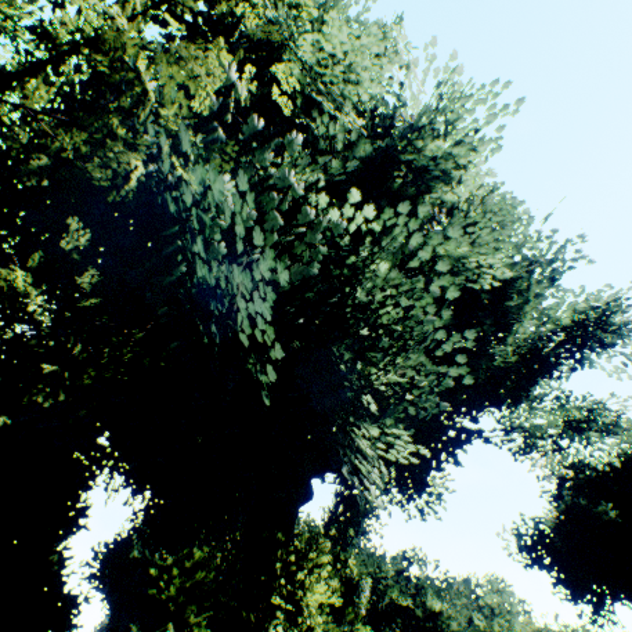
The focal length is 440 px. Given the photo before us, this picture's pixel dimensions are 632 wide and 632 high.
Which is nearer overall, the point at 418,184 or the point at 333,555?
the point at 418,184

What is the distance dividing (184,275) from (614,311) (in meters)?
26.2

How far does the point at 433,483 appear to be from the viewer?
97.3 ft

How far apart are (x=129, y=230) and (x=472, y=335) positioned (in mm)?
11508

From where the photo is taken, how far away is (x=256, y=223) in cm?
1455

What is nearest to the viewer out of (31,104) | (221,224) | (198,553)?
(31,104)

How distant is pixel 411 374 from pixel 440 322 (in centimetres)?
212

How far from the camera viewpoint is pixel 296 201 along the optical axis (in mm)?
16064

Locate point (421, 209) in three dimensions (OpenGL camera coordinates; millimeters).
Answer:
(3612, 3685, -15892)

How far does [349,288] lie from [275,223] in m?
5.29

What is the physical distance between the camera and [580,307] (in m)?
27.6

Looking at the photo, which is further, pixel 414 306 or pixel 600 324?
pixel 600 324

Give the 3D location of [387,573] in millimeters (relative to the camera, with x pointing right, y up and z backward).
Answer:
(9175, -33117, -55914)

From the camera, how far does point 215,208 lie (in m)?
11.3

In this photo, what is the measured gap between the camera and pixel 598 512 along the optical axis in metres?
34.3

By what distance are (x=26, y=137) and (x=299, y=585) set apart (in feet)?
49.5

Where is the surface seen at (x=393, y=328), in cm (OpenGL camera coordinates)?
(267, -45, -1567)

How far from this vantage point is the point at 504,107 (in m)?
24.0

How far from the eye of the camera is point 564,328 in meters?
29.5

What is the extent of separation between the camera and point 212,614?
140 ft

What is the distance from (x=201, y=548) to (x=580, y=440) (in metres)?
36.0

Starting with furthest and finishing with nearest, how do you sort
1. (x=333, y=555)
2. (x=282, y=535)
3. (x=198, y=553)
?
(x=333, y=555) → (x=198, y=553) → (x=282, y=535)

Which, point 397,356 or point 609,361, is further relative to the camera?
point 609,361
